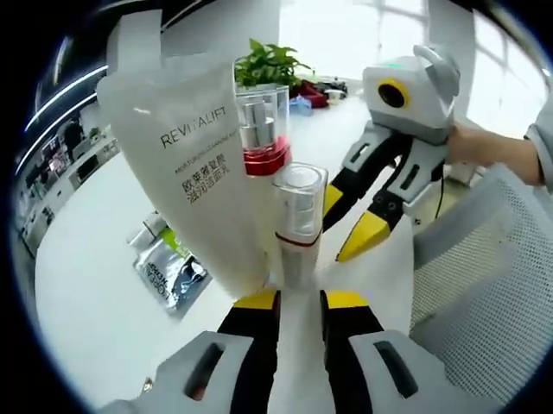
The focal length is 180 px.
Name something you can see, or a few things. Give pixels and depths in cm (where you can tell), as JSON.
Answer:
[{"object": "table", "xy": [95, 328]}, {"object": "white tube", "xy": [186, 164], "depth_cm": 5.3}]

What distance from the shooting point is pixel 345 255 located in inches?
5.25

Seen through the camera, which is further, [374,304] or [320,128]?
[320,128]

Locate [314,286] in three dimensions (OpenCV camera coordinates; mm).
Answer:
(21, 75, 175)

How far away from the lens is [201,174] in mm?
60

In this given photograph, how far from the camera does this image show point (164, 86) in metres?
0.035

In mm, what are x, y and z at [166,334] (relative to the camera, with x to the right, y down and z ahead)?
(-132, 126, 122)

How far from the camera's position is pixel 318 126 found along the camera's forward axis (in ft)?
1.783

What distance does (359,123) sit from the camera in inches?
23.78

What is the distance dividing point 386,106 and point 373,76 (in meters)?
0.028

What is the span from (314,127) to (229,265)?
1.777ft

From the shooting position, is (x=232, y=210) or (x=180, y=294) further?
(x=180, y=294)

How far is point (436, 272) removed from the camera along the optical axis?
165 millimetres

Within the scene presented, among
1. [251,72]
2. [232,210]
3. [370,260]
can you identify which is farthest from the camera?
[251,72]

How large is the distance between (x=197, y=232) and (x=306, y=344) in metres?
0.136

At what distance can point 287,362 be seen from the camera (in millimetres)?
119

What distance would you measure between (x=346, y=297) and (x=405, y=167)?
10.9 centimetres

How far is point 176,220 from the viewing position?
59 millimetres
